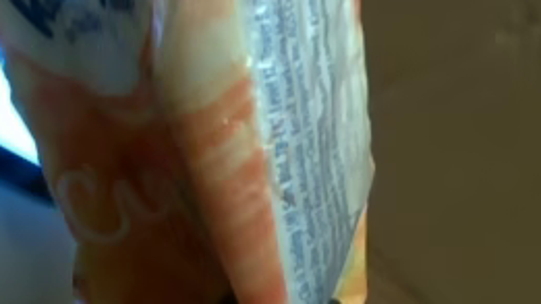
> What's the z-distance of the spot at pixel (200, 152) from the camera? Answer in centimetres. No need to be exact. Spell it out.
seven centimetres
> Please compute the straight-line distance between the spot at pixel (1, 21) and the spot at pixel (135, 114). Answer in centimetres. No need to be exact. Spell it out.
two centimetres
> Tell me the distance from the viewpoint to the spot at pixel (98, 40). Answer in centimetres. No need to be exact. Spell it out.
seven centimetres
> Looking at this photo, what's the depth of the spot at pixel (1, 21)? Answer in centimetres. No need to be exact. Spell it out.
seven centimetres
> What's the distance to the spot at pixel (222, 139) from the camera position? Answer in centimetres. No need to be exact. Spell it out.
seven centimetres
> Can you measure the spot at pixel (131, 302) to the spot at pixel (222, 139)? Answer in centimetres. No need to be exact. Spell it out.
four centimetres
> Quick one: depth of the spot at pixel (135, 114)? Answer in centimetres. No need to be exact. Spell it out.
seven centimetres
